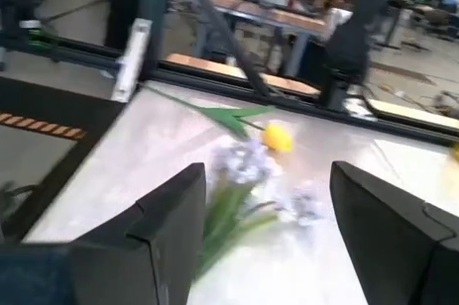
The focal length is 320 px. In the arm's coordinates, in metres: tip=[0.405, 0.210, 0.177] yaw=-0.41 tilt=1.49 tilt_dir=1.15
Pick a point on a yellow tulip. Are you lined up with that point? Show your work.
Yellow tulip: pixel (276, 137)
Going straight down, the gripper lands: below the picture
Error right in the picture ≈ 0.077 m
Error up in the picture ≈ 0.321 m
Picture right, in the arm's axes = (cos(yaw), sin(yaw)) = (cos(-0.41), sin(-0.41)) = (0.917, -0.399)
Picture up, in the arm's axes = (-sin(yaw), cos(yaw)) = (0.399, 0.917)
Move = error right × picture right + error up × picture up = 0.077 × (0.917, -0.399) + 0.321 × (0.399, 0.917) = (0.199, 0.264) m
Goal = tip + move = (0.405, 0.210) + (0.199, 0.264) = (0.604, 0.474) m
Length of the move = √(0.199² + 0.264²) = 0.331 m
Lined up (within 0.02 m)? 0.331 ≥ 0.02, so no
